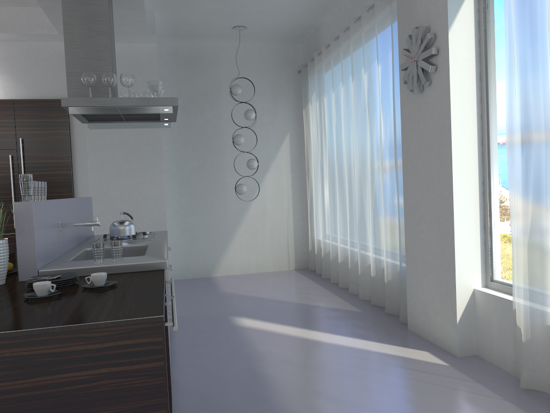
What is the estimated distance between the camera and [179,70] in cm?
700

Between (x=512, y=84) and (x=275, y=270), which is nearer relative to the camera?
(x=512, y=84)

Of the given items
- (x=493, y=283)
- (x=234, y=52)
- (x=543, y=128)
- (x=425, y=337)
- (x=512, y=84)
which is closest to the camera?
(x=543, y=128)

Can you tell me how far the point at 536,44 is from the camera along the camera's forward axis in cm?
274

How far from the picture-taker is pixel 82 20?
160 inches

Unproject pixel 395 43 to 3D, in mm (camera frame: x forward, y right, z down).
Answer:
(4278, 1083, -1459)

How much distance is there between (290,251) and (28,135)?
13.0ft

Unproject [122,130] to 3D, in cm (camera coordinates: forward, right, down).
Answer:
(602, -193, -95)

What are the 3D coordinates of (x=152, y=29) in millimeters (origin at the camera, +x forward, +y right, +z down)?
(5778, -1482, -2147)

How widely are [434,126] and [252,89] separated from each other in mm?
4080

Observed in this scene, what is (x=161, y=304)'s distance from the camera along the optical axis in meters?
1.99

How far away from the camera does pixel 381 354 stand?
366 cm

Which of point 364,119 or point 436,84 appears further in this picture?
point 364,119

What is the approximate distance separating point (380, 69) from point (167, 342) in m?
3.40

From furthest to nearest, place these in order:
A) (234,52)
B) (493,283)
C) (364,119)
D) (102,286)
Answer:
(234,52) → (364,119) → (493,283) → (102,286)

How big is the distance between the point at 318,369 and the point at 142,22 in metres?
4.12

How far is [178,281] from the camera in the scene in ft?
22.8

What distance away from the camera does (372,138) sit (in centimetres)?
490

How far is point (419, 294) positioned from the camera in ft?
13.2

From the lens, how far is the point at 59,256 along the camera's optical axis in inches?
129

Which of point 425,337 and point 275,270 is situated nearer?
point 425,337

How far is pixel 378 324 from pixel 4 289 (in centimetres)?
314

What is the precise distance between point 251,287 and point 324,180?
5.72 feet
